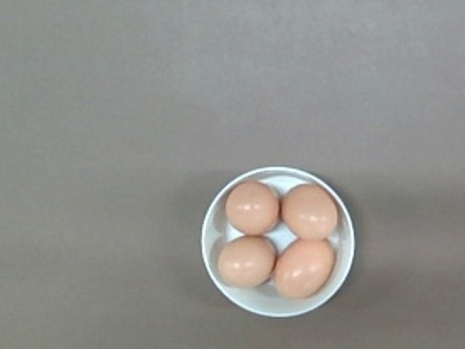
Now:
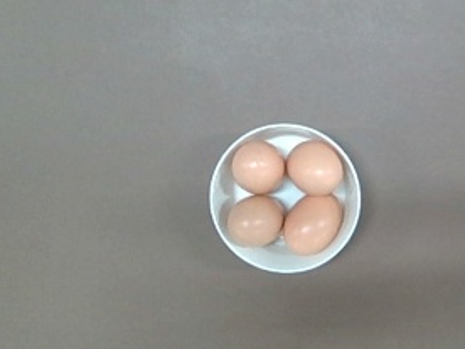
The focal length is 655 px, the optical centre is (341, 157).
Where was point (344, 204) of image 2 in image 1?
[337, 248]
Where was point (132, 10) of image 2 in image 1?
[134, 40]
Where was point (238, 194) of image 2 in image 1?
[230, 233]
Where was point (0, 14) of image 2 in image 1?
[0, 35]
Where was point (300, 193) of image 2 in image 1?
[293, 236]
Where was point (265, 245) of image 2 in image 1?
[255, 285]
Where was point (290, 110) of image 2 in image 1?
[289, 149]
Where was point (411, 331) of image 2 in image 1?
out of view
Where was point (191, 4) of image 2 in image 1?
[194, 37]
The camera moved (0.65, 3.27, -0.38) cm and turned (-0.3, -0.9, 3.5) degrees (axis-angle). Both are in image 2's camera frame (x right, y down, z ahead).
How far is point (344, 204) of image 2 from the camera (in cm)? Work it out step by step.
In image 1: (337, 248)
Lens distortion: small
Without the rotation = (337, 248) rotated by (0.3, 0.9, -3.5) degrees = (353, 244)
Disparity in y = 244 − 204 = 40 px
Pixels from centre = 244 − 157 = 87 px
Depth = (focal length × move down − pixels from centre × move ahead) / disparity = (655 × 3.27 − 87 × (-0.38)) / 40 = (2141.85 − (-33.06)) / 40 = 2174.91 / 40 = 54.4 cm
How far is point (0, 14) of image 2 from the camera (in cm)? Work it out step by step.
In image 1: (0, 35)
Lens distortion: small
Without the rotation = (0, 35) rotated by (0.3, 0.9, -3.5) degrees = (6, 53)
Disparity in y = 53 − 14 = 39 px
Pixels from centre = 53 − 157 = -104 px
Depth = (focal length × move down − pixels from centre × move ahead) / disparity = (655 × 3.27 − (-104) × (-0.38)) / 39 = (2141.85 − 39.52) / 39 = 2102.33 / 39 = 53.9 cm
